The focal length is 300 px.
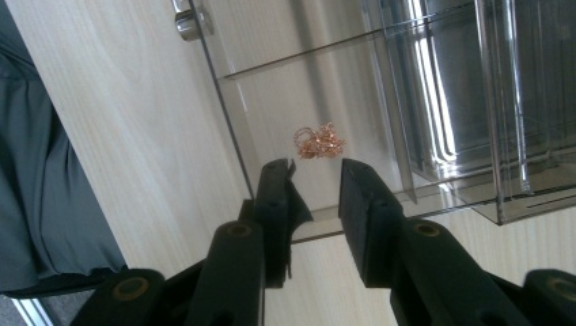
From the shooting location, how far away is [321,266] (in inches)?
9.29

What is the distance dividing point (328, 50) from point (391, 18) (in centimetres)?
4.5

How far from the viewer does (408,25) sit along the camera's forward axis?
0.618 feet

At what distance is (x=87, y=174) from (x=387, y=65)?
225mm

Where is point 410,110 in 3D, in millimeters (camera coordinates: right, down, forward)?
(85, -36, 203)

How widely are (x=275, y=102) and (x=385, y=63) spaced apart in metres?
0.077

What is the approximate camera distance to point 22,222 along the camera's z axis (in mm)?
266

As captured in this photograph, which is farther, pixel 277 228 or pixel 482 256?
pixel 482 256

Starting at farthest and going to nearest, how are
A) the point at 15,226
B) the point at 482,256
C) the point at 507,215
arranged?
the point at 15,226
the point at 482,256
the point at 507,215

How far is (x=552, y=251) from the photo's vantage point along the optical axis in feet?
0.767

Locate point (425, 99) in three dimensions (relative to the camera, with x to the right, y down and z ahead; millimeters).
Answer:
(95, -43, 201)

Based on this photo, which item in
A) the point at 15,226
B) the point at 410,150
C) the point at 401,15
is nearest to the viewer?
the point at 401,15

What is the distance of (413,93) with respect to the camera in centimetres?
20.0

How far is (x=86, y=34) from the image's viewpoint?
0.189 meters

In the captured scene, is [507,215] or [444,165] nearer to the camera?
[507,215]

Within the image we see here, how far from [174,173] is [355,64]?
0.148m

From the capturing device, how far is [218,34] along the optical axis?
0.622 feet

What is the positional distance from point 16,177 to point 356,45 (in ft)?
1.019

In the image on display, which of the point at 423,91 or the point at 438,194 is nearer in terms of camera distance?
the point at 423,91

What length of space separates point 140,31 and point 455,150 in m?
0.229

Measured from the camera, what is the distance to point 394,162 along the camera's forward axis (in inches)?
8.39

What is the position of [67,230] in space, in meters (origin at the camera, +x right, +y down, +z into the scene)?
(-0.206, 0.063, 0.274)

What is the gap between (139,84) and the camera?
0.649 feet
